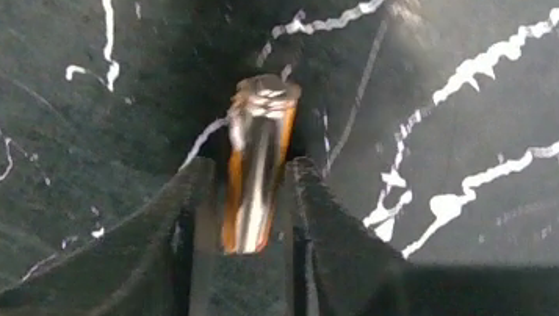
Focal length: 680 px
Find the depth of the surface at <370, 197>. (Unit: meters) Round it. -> 0.16 meters
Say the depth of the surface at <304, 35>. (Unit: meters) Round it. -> 0.13 meters
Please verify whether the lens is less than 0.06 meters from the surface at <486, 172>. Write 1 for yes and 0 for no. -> 0
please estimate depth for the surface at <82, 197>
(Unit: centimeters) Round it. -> 16 centimeters
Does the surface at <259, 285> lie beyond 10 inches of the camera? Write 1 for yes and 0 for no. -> 0
